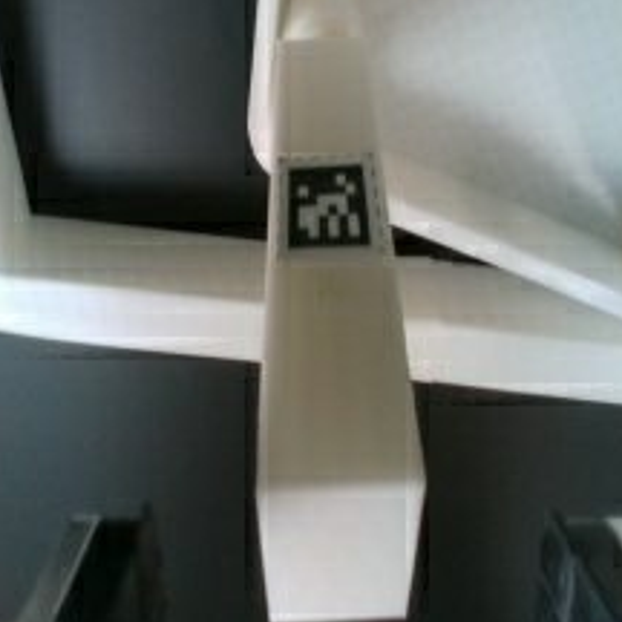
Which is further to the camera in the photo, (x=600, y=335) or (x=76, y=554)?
(x=600, y=335)

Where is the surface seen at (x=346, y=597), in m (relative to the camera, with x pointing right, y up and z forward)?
(0.007, -0.033, 0.094)

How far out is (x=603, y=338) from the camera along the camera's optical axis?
20.8cm

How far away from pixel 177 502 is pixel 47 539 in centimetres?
10.2

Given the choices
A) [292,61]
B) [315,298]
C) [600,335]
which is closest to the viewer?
[315,298]

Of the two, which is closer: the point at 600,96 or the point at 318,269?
the point at 318,269

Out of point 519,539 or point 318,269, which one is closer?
point 318,269

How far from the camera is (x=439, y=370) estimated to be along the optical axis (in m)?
0.215

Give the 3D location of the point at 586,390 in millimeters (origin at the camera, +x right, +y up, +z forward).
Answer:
(132, -21, 216)

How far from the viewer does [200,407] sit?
27.5 cm

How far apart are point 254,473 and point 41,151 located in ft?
0.512

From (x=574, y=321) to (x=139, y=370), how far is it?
230 mm

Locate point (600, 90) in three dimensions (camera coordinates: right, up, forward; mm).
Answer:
(123, 53, 192)

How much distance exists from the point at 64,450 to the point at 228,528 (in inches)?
4.26

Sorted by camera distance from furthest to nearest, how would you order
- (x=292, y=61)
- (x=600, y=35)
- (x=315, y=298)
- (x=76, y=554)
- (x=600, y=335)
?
1. (x=600, y=335)
2. (x=600, y=35)
3. (x=292, y=61)
4. (x=315, y=298)
5. (x=76, y=554)

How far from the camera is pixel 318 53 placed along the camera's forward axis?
5.85 inches

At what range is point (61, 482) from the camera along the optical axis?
1.002 feet

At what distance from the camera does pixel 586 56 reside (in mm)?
187

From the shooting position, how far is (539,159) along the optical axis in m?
0.205

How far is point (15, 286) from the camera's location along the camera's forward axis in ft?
0.686

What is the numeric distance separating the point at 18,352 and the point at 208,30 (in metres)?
0.166

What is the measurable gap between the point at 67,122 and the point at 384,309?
0.588ft

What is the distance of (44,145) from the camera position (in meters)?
0.218
